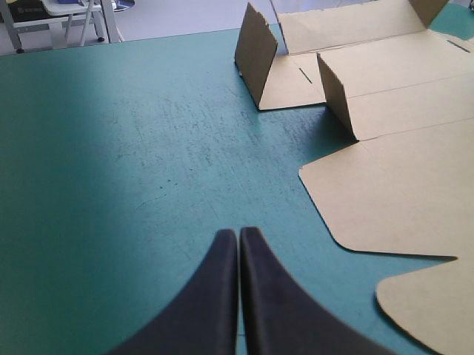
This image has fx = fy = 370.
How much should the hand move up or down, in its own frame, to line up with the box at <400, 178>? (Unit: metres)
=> 0.096 m down
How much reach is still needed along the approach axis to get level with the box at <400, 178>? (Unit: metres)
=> 0.279 m
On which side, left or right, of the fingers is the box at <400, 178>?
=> right
